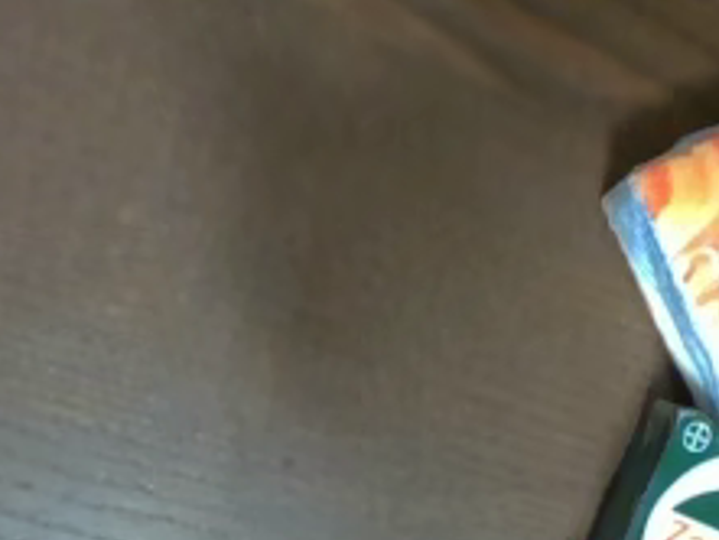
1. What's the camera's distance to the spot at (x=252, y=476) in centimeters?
About 27.2cm
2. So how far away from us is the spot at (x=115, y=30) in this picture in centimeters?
About 28.1cm
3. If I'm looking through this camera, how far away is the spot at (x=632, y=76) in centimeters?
About 28.9cm
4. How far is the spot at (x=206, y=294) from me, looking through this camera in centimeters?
About 27.6cm
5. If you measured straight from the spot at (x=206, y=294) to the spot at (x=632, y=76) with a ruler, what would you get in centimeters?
About 12.7cm
